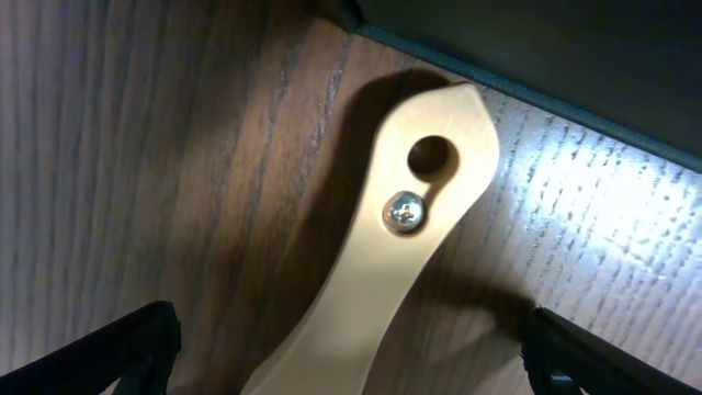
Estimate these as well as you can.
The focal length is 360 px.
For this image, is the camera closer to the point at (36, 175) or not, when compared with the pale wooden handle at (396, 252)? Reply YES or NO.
NO.
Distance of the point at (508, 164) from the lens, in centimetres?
~8.7 cm.
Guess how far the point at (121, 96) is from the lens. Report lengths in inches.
~3.6 in.
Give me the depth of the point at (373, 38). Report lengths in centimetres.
~8.2 cm.
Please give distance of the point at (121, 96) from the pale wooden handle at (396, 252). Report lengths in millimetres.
~81 mm.
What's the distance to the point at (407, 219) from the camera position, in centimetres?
~7.8 cm.
